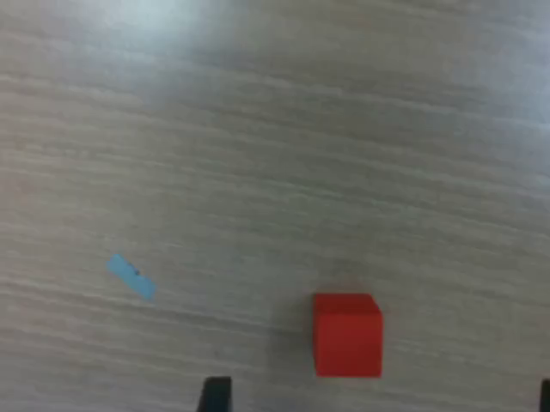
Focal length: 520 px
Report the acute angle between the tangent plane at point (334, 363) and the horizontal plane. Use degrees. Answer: Around 0°
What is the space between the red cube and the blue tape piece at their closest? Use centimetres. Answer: Around 6.7 cm
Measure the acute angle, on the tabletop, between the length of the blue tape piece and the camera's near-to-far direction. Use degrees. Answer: Around 52°
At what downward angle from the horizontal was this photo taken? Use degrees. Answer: Around 81°
